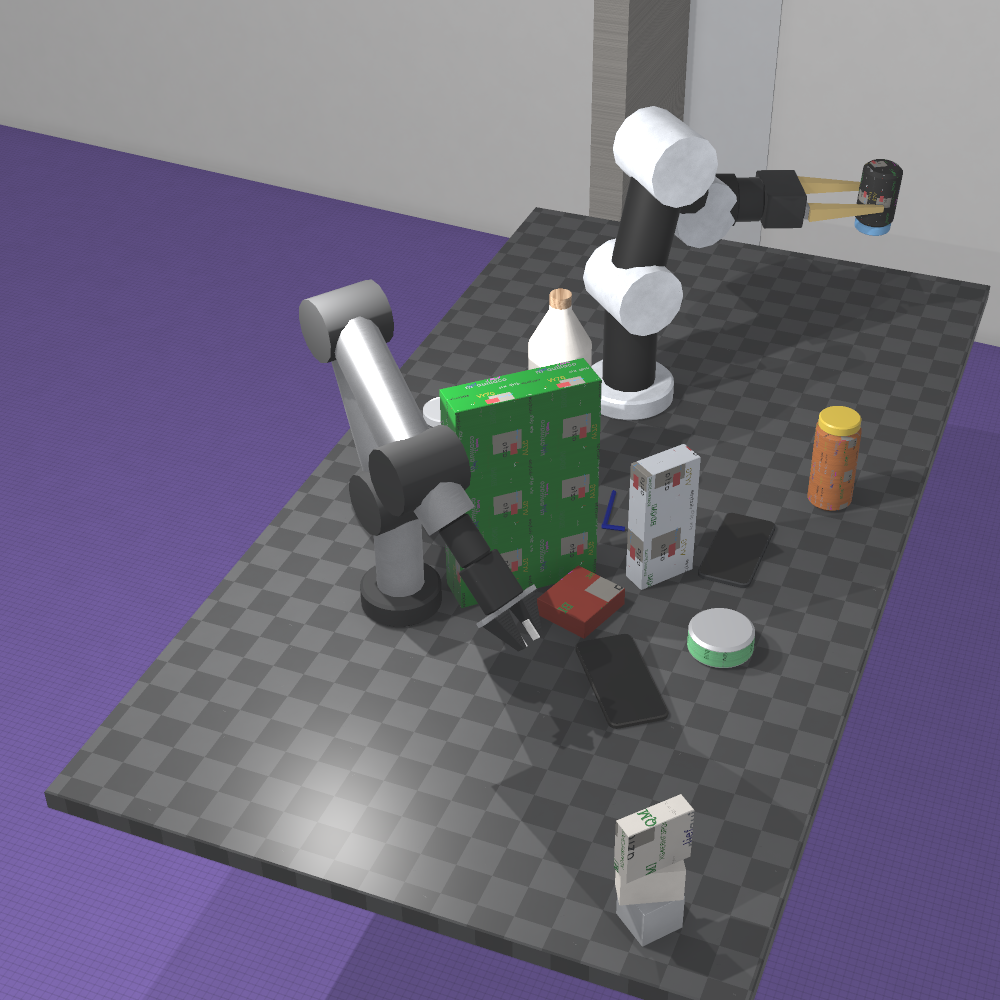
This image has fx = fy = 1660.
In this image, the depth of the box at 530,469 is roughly 2.12 meters.
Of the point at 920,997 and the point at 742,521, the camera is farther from the point at 920,997.
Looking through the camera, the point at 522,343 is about 2.75 meters away.
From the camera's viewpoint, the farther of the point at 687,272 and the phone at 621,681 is the point at 687,272.
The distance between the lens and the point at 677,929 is 1.78 meters.
